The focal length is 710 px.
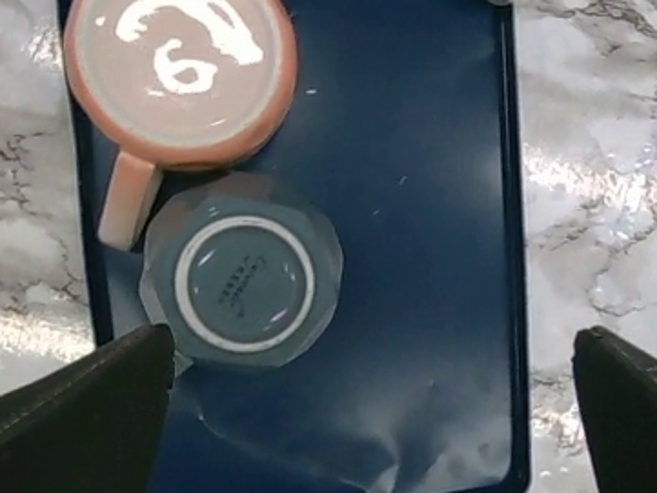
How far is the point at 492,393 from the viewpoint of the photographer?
1.245 ft

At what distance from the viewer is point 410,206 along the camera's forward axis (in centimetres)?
36.8

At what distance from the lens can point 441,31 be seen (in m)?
0.36

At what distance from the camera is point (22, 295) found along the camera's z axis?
35.1 centimetres

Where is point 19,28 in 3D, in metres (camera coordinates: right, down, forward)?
(-0.140, -0.099, 0.340)

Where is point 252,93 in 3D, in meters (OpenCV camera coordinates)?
(-0.027, -0.056, 0.267)

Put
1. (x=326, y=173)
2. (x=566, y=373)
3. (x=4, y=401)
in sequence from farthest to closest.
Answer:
(x=566, y=373)
(x=326, y=173)
(x=4, y=401)

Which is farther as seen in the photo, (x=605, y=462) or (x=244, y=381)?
(x=244, y=381)

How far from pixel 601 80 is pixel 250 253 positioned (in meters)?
0.23

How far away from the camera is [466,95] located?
14.38 inches

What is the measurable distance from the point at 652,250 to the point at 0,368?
1.130 feet

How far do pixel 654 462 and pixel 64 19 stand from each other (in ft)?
1.06

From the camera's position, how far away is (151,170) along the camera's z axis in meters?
0.28

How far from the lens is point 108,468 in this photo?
0.12 metres

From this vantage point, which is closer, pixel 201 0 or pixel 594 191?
pixel 201 0

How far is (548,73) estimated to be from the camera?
14.58 inches

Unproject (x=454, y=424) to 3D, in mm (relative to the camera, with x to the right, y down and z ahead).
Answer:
(68, 96, 379)

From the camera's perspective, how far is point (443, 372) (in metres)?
0.38

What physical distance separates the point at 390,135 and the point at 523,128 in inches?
2.85

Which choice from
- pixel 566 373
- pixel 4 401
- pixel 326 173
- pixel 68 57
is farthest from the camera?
pixel 566 373

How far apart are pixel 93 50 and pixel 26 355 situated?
166mm

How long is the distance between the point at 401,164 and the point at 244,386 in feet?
0.45

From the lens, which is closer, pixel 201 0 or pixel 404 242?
pixel 201 0
